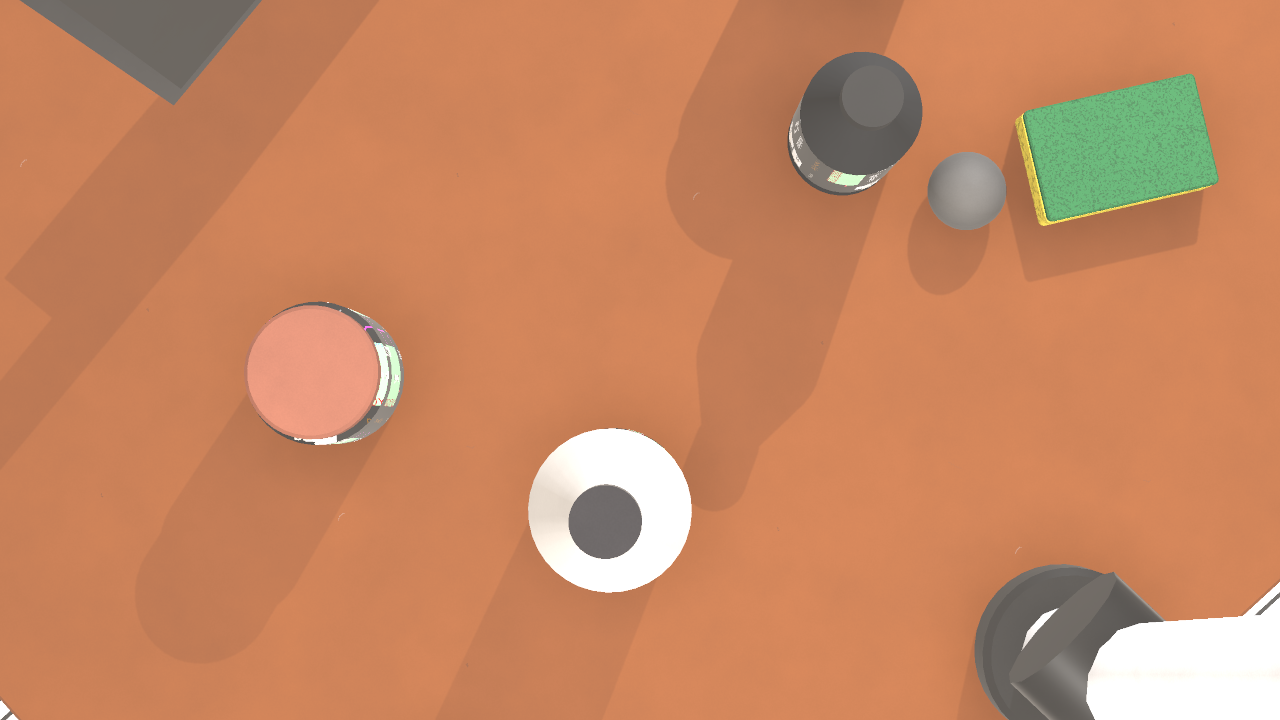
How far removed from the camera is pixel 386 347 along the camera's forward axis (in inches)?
41.78

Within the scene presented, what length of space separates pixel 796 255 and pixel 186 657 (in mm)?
406

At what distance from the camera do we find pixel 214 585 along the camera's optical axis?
44.02 inches

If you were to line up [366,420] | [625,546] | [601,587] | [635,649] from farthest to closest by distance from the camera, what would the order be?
[635,649], [366,420], [601,587], [625,546]

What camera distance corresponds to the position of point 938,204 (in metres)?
1.09

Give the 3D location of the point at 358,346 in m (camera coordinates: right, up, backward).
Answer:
(-0.144, 0.007, -1.028)

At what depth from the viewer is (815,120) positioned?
1.01 metres

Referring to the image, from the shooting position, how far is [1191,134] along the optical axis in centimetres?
109.6

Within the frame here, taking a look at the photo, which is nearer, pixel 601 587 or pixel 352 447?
pixel 601 587

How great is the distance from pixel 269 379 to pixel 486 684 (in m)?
0.22

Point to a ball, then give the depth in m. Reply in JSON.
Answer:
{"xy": [966, 190], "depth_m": 1.082}

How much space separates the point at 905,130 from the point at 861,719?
1.091 feet

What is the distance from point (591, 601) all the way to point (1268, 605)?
1121 millimetres

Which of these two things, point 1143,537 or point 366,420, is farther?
point 1143,537

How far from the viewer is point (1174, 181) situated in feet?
3.59

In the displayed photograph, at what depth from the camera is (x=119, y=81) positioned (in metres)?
1.13

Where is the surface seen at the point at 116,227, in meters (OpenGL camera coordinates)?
(-0.293, 0.074, -1.125)

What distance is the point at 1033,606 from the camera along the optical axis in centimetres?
108.2
